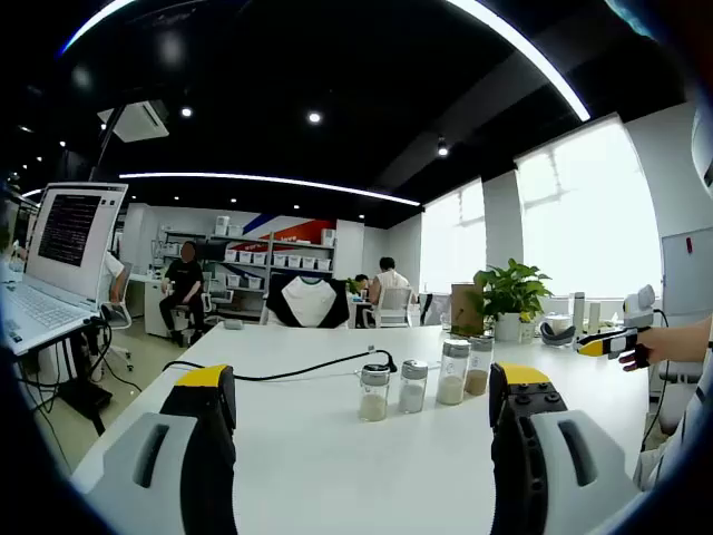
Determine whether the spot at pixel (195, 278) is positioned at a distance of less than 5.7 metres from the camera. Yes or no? yes
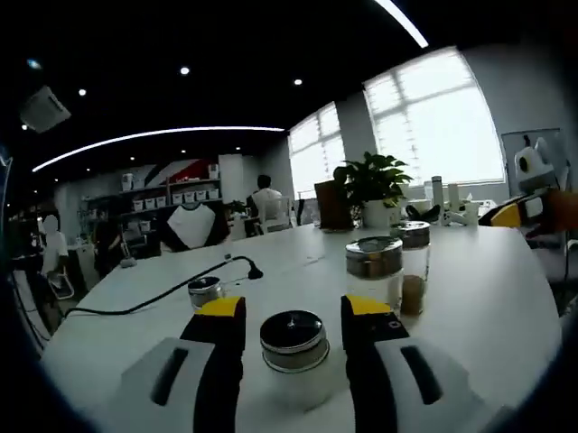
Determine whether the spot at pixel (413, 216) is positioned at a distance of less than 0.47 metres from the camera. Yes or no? no
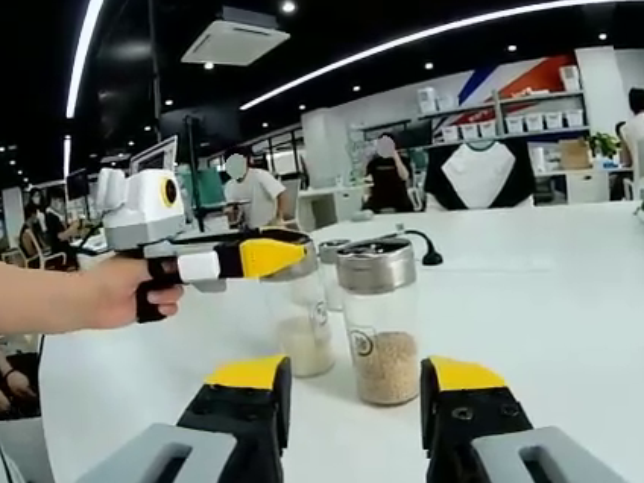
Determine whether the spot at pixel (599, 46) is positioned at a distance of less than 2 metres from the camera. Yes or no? no
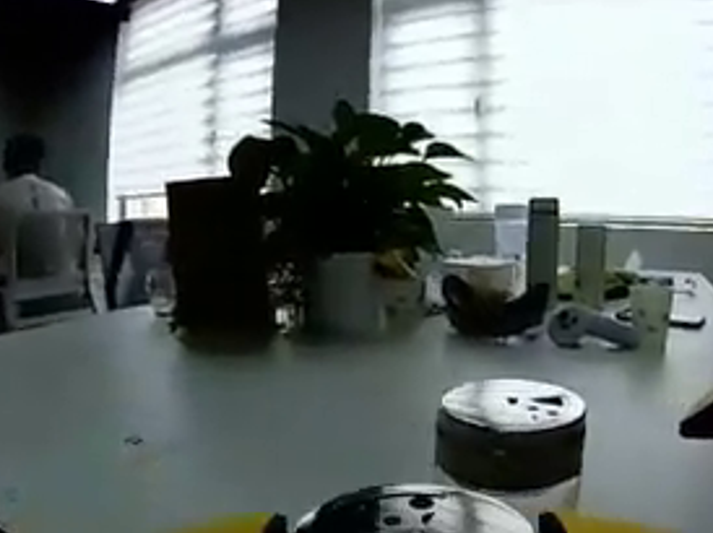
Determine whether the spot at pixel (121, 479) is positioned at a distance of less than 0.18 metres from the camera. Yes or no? no
